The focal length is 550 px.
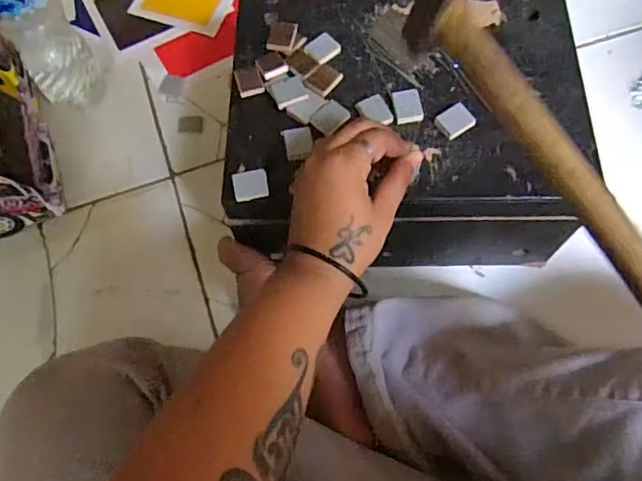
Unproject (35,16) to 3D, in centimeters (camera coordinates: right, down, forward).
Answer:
(-26.3, -20.7, 50.3)

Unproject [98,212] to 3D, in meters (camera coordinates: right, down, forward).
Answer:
(-0.226, -0.028, 0.555)

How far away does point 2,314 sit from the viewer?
517 millimetres

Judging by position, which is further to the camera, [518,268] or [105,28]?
[105,28]

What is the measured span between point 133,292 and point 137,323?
1.20 inches

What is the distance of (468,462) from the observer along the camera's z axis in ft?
1.276

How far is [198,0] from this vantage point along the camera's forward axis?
0.652 meters

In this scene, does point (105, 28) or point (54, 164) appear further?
point (105, 28)

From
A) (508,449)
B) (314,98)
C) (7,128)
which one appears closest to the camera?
(508,449)

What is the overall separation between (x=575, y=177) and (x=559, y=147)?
14 millimetres

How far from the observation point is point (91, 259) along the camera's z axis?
539 millimetres

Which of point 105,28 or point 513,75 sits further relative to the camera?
point 105,28

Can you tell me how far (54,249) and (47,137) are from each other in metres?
0.112

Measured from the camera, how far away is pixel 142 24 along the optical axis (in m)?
0.644

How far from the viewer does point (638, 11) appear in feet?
2.062

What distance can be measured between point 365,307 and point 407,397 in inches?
2.92

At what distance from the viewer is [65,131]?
0.575 m

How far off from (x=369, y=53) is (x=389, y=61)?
18 millimetres

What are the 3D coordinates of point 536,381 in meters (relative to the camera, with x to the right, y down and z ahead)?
(0.151, 0.099, 0.384)

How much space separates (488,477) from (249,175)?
274mm

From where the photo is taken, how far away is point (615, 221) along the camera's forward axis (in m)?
0.223

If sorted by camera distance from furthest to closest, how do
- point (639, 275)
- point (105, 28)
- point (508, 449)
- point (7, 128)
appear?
point (105, 28) → point (7, 128) → point (508, 449) → point (639, 275)

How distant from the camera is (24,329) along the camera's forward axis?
512 mm
